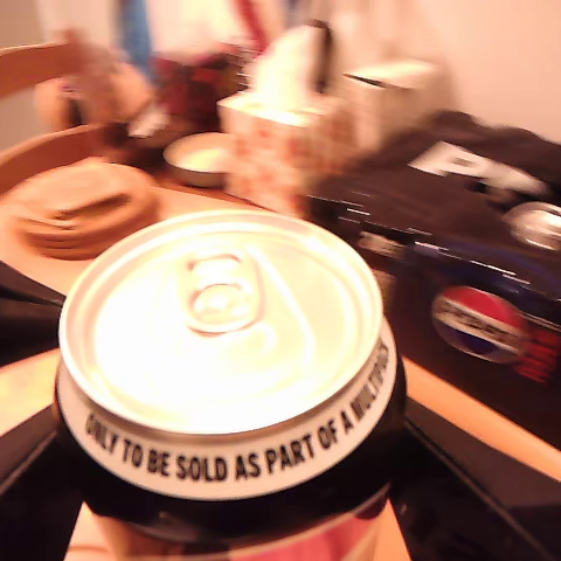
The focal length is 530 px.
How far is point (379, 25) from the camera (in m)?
0.620
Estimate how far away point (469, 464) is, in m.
0.089
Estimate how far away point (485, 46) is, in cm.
56.5
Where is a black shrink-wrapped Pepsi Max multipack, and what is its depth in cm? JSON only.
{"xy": [468, 216], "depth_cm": 42.3}
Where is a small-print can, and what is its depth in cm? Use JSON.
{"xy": [231, 392], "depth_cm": 7.3}
